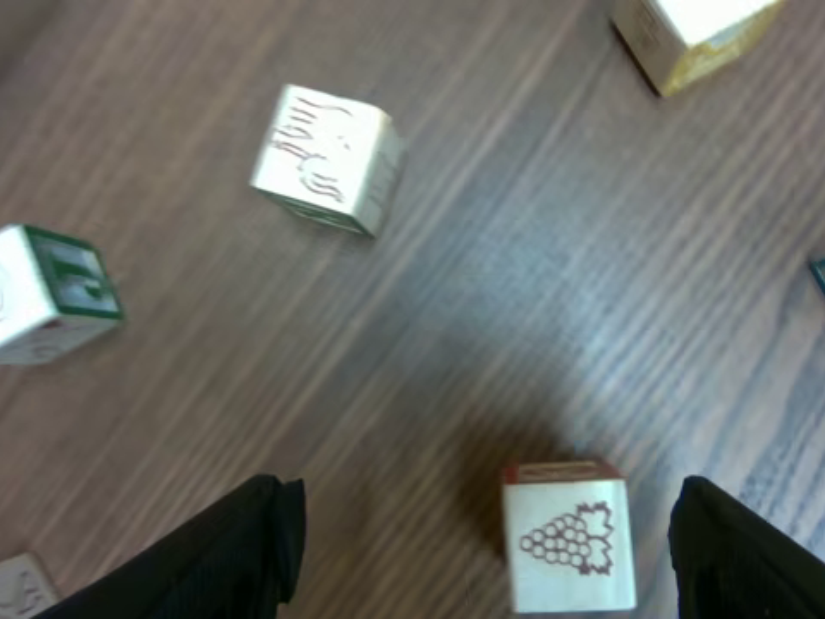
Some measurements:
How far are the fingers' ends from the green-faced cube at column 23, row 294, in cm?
approx 14.0 cm

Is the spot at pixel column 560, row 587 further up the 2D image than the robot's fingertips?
No.

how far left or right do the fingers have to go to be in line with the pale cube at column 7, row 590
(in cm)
About 13.4 cm to the left.

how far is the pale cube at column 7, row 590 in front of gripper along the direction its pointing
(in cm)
The pale cube at column 7, row 590 is 3.9 cm ahead.

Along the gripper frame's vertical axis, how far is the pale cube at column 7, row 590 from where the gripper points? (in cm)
The up/down move of the end effector in its own frame that lines it up with the pale cube at column 7, row 590 is 7.4 cm down.

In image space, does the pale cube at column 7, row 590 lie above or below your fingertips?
The pale cube at column 7, row 590 appears below the fingertips in the shot.

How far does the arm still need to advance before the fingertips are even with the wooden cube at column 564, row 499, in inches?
1.2 in more.

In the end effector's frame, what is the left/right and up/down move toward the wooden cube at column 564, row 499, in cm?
Shift 2.5 cm to the right and 2.8 cm down.

